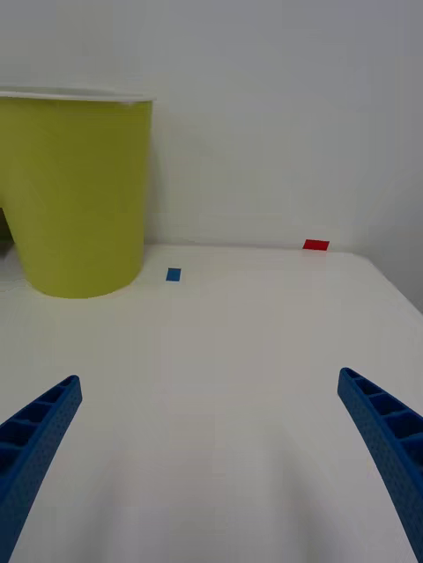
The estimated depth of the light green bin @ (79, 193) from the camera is 14.2 in.
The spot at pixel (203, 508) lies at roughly 9.0 in from the camera.
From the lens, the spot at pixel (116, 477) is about 9.6 in away.
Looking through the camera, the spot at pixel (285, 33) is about 17.4 in away.
